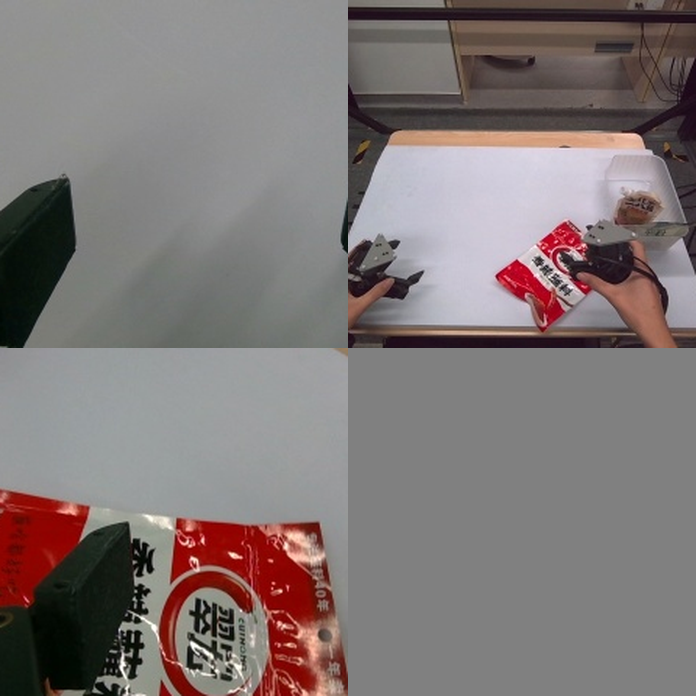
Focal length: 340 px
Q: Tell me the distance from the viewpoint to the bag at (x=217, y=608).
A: 0.203 meters
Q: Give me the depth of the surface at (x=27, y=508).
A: 0.220 meters
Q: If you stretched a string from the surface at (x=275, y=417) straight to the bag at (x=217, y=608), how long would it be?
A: 0.197 meters
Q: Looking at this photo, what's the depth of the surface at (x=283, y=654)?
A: 0.186 meters
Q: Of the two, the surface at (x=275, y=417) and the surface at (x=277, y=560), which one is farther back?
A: the surface at (x=275, y=417)
